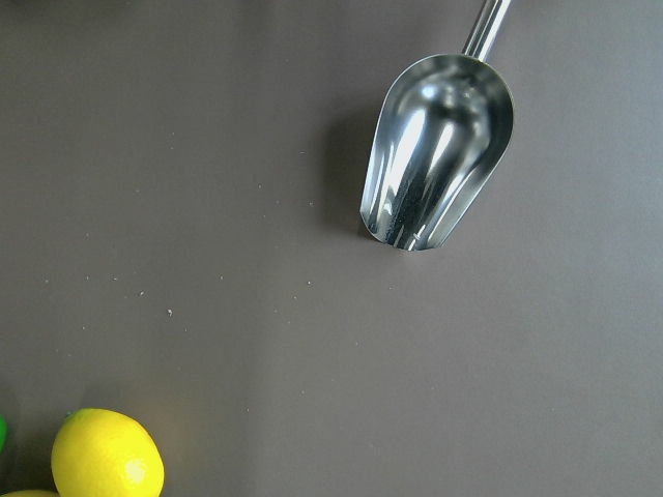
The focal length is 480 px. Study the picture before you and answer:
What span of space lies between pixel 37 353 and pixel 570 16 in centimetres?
51.9

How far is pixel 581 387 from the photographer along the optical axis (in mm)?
389

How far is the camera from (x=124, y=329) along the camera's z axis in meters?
0.385

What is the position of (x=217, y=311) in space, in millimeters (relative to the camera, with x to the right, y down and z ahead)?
(-93, 52, 387)

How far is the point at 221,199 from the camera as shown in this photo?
0.391 m

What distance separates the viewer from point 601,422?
1.275 ft

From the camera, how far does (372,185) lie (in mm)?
371

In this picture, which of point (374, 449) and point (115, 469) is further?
point (374, 449)

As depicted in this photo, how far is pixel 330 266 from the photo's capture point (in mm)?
390

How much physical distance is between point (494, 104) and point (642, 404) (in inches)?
10.72

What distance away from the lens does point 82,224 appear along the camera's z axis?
0.388 metres

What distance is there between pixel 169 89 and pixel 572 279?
36.6 centimetres

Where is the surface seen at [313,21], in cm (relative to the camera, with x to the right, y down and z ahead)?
(-1.6, -18.8, 39.8)

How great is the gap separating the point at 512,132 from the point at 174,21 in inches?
11.24

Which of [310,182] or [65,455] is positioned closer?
[65,455]

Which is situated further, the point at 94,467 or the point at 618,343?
the point at 618,343

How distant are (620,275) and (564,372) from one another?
92 mm

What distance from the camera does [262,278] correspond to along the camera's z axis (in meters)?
0.389

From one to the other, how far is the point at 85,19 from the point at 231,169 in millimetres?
175

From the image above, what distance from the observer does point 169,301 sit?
387 millimetres

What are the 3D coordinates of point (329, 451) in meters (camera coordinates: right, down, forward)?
(-0.002, 0.165, 0.384)
